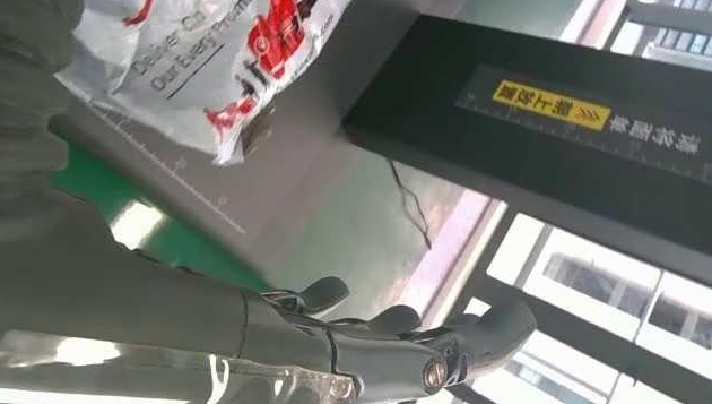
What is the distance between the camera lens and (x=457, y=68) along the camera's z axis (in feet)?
1.35

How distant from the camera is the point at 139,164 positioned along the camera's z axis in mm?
307

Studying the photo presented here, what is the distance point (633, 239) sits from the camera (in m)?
0.31

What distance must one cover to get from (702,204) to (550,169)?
98mm

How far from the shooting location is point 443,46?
0.43 m

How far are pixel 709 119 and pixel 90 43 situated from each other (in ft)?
1.20

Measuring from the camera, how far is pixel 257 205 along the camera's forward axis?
0.39m

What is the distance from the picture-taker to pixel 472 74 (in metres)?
0.40

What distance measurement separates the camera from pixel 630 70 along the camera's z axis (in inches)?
13.56

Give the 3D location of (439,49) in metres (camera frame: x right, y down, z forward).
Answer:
(0.075, -0.137, 0.430)

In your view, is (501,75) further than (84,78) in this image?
Yes

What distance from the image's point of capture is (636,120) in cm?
32.6

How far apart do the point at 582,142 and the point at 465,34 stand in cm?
15.3

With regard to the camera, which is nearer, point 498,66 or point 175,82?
point 175,82

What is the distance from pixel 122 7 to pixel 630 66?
0.33 m

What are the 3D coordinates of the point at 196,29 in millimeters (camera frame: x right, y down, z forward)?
(-78, -85, 247)

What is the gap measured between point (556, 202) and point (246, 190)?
0.23m

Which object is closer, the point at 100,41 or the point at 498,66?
the point at 100,41

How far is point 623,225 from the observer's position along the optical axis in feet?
1.01

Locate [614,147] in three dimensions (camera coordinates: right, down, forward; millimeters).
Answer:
(182, -38, 326)

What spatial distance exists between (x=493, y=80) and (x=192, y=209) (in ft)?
0.83
